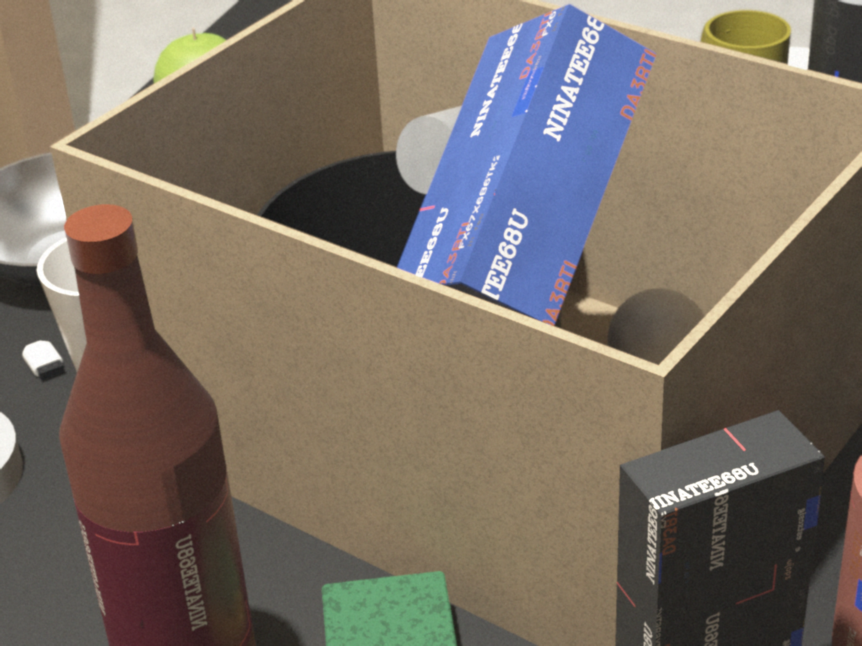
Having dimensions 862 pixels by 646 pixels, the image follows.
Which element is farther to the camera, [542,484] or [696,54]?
[696,54]

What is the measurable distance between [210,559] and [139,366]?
11.7 cm

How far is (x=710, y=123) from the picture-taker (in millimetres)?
1030

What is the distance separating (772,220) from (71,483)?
48.2 centimetres

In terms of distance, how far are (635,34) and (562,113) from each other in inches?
6.83

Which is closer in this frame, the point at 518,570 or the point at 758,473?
the point at 758,473

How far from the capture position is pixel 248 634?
87.3 cm

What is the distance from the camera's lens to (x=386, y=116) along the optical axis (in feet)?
3.933

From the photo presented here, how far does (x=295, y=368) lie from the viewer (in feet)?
3.004

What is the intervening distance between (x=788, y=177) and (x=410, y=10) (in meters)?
0.289

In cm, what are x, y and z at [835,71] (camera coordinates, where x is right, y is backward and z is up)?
(30.3, -123.5, 18.8)

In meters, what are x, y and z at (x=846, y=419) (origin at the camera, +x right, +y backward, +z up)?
(0.257, -1.020, -0.060)

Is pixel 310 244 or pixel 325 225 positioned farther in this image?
pixel 325 225

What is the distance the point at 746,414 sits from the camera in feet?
2.823

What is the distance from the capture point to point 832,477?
3.323 ft

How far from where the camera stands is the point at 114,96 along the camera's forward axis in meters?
2.760

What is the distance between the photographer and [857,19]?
1.202 metres

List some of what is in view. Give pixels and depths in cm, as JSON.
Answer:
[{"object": "bottle", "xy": [146, 461], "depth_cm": 76.4}]
